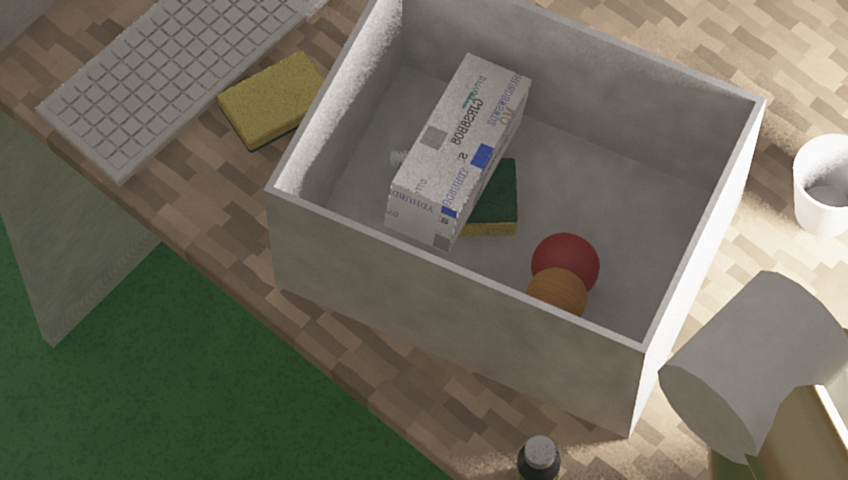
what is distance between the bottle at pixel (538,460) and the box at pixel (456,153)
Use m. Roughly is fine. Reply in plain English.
The box at pixel (456,153) lies at a distance from the bottle at pixel (538,460) of about 0.3 m.

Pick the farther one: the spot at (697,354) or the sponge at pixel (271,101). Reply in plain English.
Comparing how far the spot at (697,354) and the sponge at pixel (271,101) are from the camera, the farther is the sponge at pixel (271,101).

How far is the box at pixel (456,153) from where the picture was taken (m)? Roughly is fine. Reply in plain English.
In camera coordinates, the box at pixel (456,153) has a depth of 2.6 m.

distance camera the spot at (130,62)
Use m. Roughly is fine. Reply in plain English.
From the lens, the spot at (130,62) is about 2.7 m away.

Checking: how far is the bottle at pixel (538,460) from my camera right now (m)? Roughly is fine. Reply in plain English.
The distance from the camera to the bottle at pixel (538,460) comes out to 2.5 m.

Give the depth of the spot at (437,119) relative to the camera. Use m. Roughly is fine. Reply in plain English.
The depth of the spot at (437,119) is 2.6 m.

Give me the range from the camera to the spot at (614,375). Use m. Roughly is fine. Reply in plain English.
The distance between the lens and the spot at (614,375) is 2.5 m.

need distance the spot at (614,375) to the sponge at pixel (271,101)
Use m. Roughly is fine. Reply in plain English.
From the spot at (614,375) to the sponge at pixel (271,101) it is 0.5 m.

